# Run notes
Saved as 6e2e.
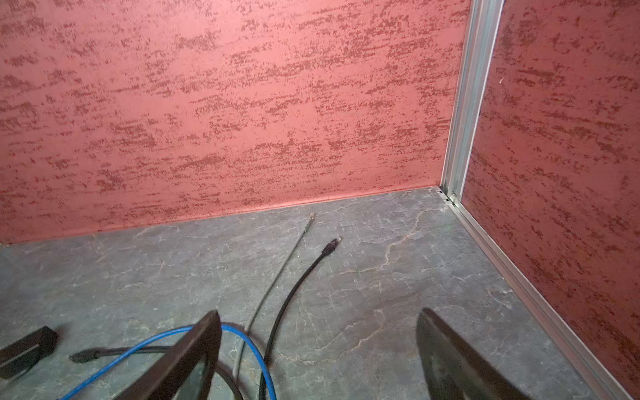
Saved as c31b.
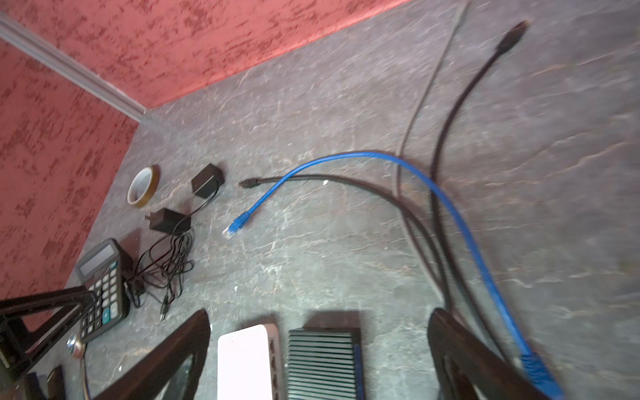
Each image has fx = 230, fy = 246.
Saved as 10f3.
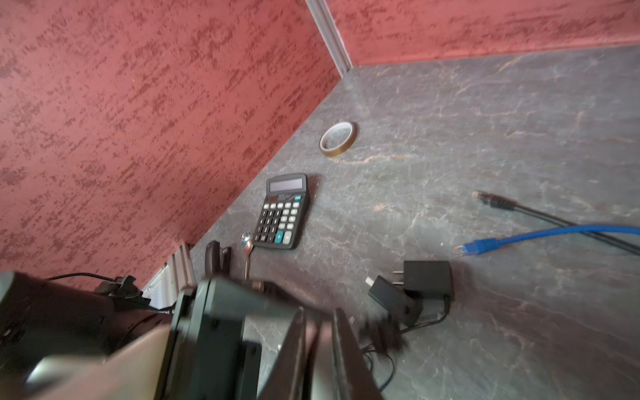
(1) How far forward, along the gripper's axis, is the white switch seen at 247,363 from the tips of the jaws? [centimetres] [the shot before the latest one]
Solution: 8 centimeters
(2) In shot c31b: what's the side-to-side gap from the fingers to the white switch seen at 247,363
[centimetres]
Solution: 7 centimeters to the left
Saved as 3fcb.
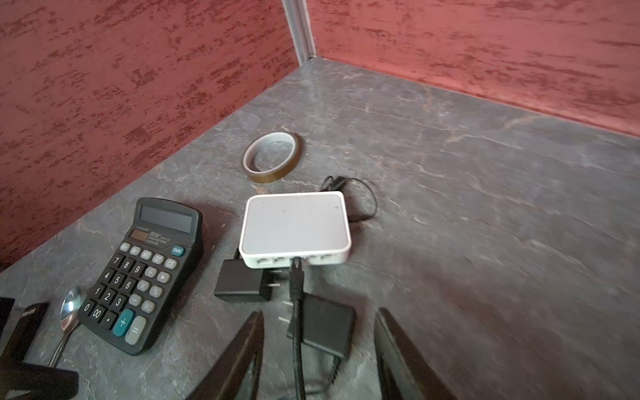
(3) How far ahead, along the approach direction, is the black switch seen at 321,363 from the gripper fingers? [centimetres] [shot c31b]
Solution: 5 centimeters
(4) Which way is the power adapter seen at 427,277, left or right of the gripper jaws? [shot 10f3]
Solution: right
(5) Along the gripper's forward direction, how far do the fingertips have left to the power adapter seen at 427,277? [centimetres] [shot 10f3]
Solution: 12 centimeters
